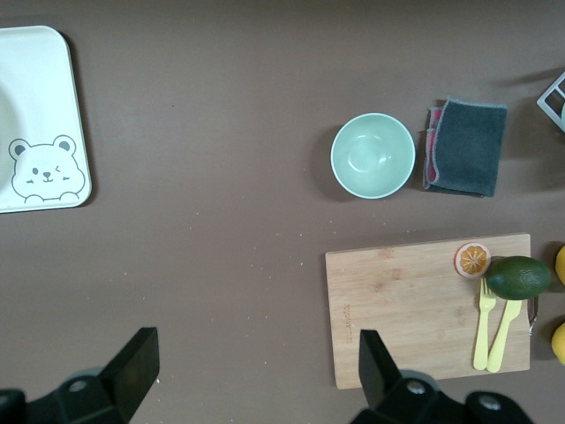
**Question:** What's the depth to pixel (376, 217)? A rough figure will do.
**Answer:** 0.55 meters

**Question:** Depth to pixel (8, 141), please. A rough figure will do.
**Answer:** 0.53 meters

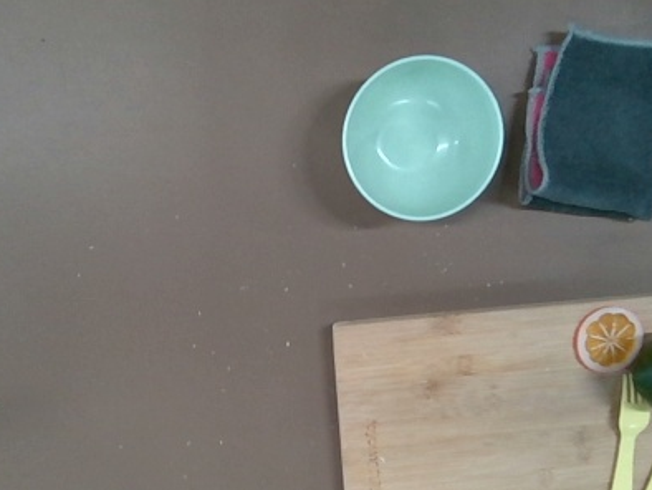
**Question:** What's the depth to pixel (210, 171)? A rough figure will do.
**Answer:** 0.53 meters

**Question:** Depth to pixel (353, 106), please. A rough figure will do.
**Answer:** 0.48 meters

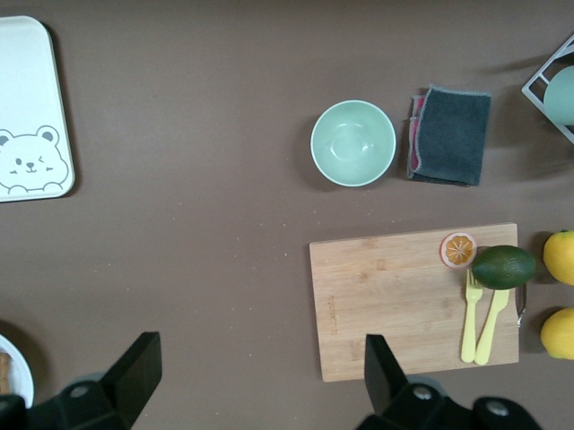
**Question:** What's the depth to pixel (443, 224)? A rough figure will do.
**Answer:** 0.56 meters

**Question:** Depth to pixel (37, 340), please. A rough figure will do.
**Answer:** 0.59 meters

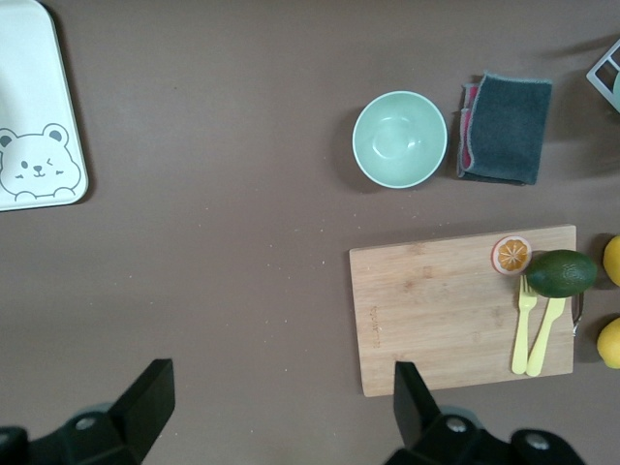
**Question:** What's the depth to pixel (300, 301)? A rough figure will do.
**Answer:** 0.57 meters

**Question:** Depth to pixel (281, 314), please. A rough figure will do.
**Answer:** 0.57 meters

